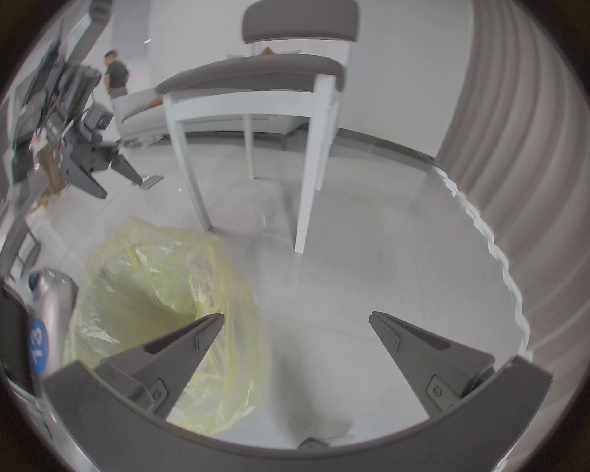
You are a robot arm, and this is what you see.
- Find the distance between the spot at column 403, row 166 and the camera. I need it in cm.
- About 115 centimeters.
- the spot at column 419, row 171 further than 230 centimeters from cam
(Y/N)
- N.
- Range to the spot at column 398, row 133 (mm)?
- I'd say 1274 millimeters.
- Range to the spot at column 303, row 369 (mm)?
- The depth is 271 millimeters.
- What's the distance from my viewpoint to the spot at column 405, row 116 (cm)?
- Roughly 113 centimeters from the viewpoint.
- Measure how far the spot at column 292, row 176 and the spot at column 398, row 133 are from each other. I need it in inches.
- Around 54 inches.
